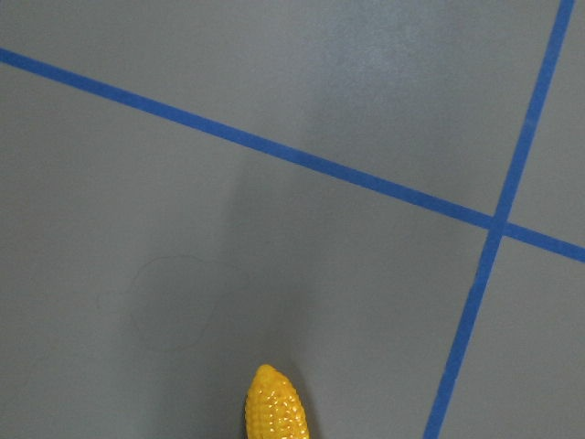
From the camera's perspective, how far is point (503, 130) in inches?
11.77

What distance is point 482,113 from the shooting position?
300 mm

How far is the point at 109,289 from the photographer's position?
29.5cm

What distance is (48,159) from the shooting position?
0.30m

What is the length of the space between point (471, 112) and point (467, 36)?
56 mm

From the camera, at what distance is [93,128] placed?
11.88 inches

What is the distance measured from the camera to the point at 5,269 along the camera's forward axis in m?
0.30

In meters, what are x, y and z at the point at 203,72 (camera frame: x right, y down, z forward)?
(-0.064, -0.105, 0.304)

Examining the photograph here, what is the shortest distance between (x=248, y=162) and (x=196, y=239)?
0.07 m

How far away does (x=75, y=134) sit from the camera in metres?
0.30

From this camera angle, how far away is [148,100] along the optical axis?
303mm

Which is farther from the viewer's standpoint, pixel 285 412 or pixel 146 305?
pixel 146 305

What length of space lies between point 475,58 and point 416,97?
5.2 centimetres

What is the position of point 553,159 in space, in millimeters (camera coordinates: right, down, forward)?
(184, -41, 298)

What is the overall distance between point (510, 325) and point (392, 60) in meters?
0.20

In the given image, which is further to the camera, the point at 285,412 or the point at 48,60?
the point at 48,60

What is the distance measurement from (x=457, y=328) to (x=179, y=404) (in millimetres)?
199

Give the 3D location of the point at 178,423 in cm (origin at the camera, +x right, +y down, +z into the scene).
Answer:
(-7.8, 14.2, 29.0)

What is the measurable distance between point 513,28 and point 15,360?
425 mm

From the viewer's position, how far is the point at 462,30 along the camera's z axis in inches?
11.97
